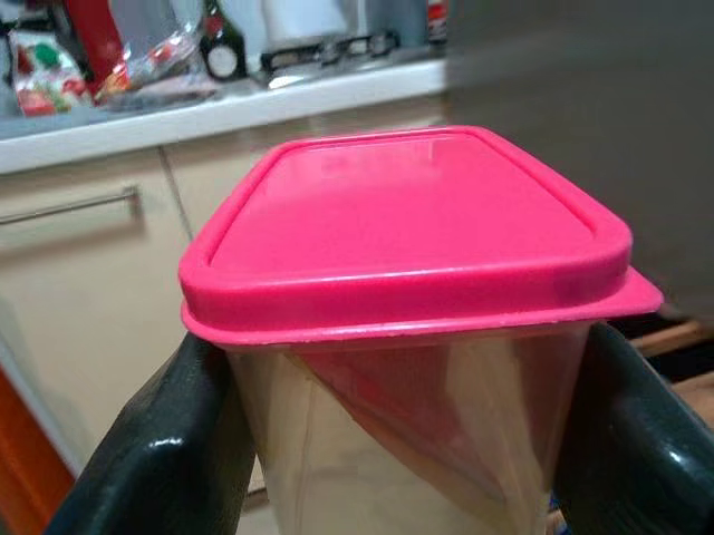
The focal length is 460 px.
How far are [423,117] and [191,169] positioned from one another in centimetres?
32.9

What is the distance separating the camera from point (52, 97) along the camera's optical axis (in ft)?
2.152

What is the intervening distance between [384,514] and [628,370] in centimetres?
5.0

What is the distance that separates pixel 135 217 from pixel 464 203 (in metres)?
0.620

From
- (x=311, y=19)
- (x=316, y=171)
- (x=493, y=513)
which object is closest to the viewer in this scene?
(x=493, y=513)

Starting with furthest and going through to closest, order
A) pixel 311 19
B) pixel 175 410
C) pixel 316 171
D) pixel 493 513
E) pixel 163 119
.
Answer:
pixel 311 19 → pixel 163 119 → pixel 316 171 → pixel 493 513 → pixel 175 410

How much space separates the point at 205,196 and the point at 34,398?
16.64 inches

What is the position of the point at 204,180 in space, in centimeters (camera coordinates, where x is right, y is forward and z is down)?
(-20.9, 60.7, -11.8)

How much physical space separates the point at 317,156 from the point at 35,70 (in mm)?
746

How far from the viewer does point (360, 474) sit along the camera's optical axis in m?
0.079

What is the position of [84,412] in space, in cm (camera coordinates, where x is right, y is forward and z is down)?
(-44.7, 73.0, 23.5)

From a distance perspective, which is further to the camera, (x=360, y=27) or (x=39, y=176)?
(x=360, y=27)

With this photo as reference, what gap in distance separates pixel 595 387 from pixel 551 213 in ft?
0.088

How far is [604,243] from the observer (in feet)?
0.191

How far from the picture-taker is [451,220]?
0.230 ft

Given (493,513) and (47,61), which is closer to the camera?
(493,513)

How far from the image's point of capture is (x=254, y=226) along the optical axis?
75mm

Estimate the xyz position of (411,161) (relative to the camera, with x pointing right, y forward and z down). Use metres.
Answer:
(0.012, 0.104, -0.024)

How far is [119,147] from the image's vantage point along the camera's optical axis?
55.4 centimetres

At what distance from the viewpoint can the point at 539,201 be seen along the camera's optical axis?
74mm

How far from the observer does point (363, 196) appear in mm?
83

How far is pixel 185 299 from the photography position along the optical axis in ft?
0.203

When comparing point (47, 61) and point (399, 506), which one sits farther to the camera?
point (47, 61)
